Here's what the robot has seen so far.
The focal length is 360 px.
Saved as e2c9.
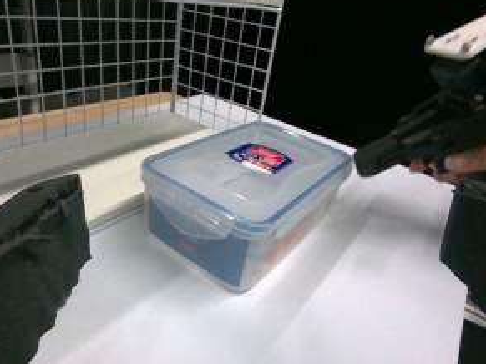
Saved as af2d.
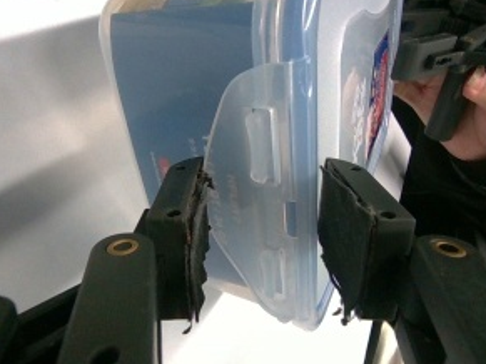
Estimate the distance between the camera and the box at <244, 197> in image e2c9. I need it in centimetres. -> 26.2 centimeters
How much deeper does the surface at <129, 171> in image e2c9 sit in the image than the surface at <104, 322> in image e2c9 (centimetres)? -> 14.6 centimeters
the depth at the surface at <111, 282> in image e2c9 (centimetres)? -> 25.9 centimeters
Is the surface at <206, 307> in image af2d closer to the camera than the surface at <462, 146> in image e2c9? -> yes
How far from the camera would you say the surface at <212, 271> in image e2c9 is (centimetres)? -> 27.5 centimeters
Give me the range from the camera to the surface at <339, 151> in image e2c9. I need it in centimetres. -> 37.8 centimeters
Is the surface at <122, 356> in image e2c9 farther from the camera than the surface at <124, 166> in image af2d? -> yes
